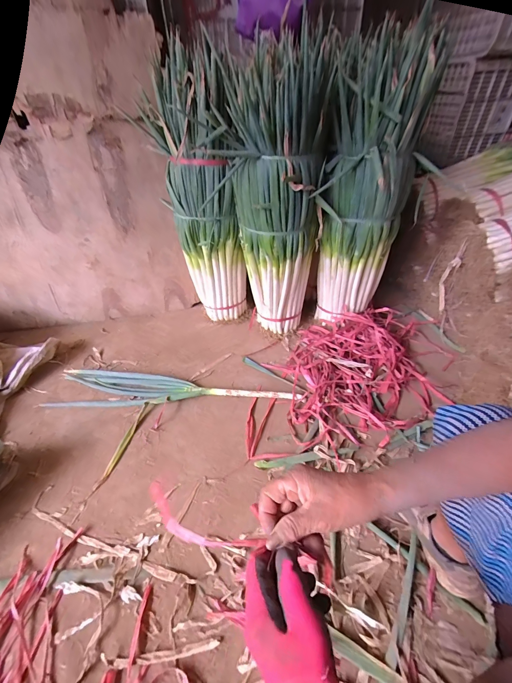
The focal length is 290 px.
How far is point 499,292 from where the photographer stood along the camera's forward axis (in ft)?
3.044

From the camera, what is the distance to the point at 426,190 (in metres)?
1.204

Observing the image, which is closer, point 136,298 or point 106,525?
point 106,525

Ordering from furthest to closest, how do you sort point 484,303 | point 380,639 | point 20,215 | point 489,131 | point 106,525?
point 489,131, point 20,215, point 484,303, point 106,525, point 380,639

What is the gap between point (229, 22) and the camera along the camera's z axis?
1.175m

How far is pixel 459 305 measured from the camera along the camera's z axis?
3.577 ft

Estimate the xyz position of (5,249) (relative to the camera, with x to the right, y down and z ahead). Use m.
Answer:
(-1.046, -0.386, 1.210)

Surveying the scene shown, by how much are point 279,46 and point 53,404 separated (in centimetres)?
130.2

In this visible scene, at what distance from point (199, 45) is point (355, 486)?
120.0 centimetres

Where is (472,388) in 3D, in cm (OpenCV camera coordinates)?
(66.8, 14.6, 89.1)

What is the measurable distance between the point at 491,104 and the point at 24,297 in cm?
219.9

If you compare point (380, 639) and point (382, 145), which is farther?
point (382, 145)

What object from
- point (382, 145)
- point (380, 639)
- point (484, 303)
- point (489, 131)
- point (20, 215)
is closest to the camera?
point (380, 639)

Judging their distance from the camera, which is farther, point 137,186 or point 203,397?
point 137,186

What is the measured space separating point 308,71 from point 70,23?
0.783 metres

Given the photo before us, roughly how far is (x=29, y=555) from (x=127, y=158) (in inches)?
50.75

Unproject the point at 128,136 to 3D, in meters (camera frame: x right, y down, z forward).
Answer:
(-0.478, -0.768, 1.087)

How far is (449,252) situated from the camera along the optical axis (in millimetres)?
1073

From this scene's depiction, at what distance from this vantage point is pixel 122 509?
731 mm

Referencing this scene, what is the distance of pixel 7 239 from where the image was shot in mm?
1193

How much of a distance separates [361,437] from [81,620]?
760 mm

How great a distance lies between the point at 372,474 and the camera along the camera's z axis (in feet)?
0.985

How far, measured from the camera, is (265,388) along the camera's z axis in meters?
1.031
